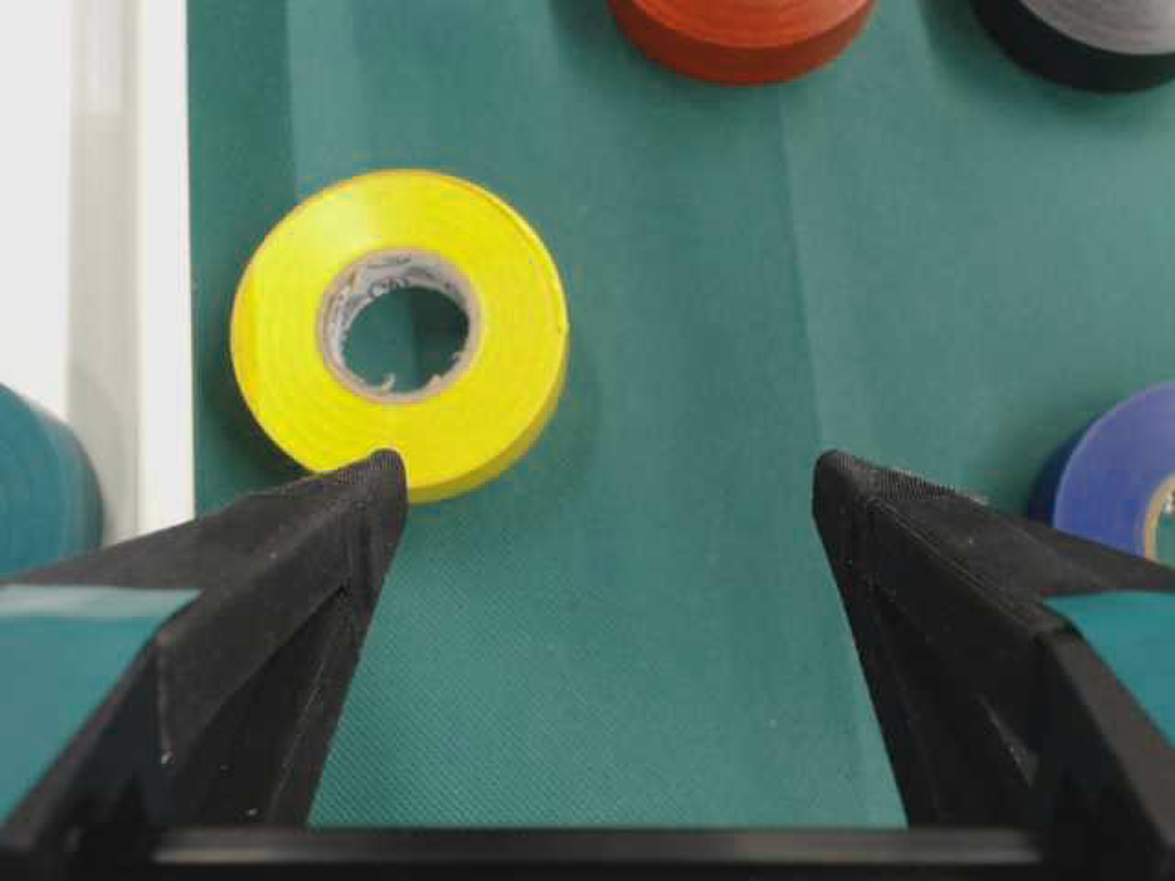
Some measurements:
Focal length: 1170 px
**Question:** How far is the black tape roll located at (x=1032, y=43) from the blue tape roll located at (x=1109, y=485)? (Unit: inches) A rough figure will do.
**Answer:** 4 inches.

